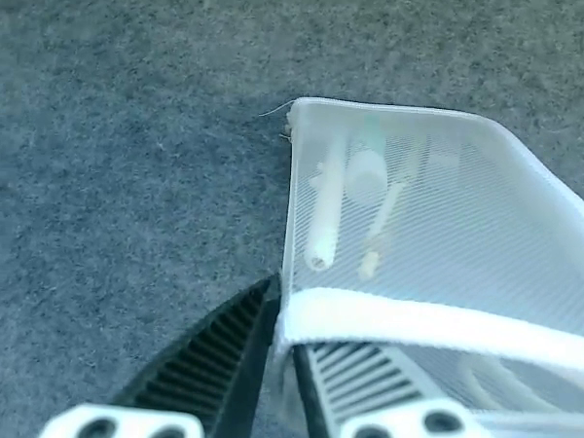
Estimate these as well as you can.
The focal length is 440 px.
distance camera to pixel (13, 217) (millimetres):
275
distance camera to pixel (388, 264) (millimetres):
233
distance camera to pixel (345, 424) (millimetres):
75
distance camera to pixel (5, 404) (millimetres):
250
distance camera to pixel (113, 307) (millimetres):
263
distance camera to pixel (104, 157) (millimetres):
285
